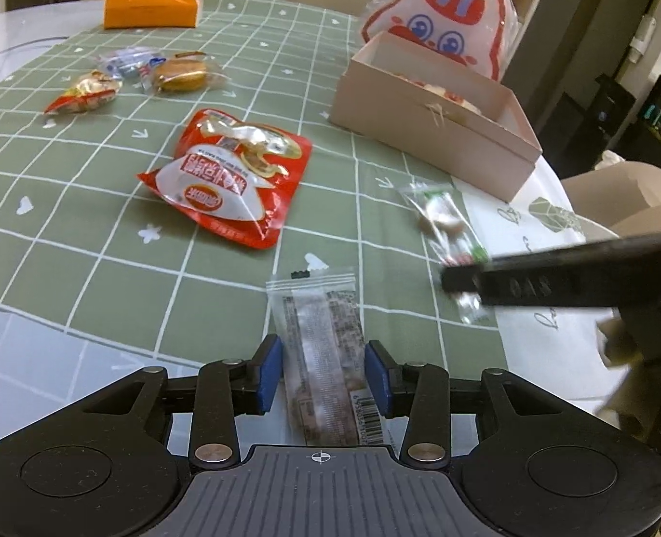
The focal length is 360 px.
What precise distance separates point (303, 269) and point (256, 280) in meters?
0.03

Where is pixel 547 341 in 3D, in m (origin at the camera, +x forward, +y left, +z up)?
(0.222, -0.156, -0.052)

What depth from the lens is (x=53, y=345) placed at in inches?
5.24

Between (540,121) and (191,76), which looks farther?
(540,121)

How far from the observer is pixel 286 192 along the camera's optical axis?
23.2cm

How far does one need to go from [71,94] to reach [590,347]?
491 millimetres

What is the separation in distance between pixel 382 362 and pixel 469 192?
250 millimetres

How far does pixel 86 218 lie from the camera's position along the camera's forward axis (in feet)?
0.60

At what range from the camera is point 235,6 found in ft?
1.72

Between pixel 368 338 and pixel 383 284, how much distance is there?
0.04 meters

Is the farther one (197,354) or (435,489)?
(197,354)

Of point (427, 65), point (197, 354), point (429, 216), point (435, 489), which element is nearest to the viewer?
point (435, 489)

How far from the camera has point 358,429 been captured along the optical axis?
0.445ft

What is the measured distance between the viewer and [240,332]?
17.1cm

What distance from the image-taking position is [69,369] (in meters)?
0.13

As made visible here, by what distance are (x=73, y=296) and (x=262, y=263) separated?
0.351 feet

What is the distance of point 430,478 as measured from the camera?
0.06 m

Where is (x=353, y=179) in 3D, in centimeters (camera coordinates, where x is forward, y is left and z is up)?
(27.0, -1.8, 6.8)

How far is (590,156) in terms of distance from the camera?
1743 millimetres

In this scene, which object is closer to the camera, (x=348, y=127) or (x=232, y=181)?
(x=232, y=181)

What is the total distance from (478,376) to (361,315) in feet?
0.25

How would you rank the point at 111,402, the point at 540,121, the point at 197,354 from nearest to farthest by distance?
the point at 111,402 < the point at 197,354 < the point at 540,121

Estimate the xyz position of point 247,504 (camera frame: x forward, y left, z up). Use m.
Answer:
(0.049, 0.013, -0.039)
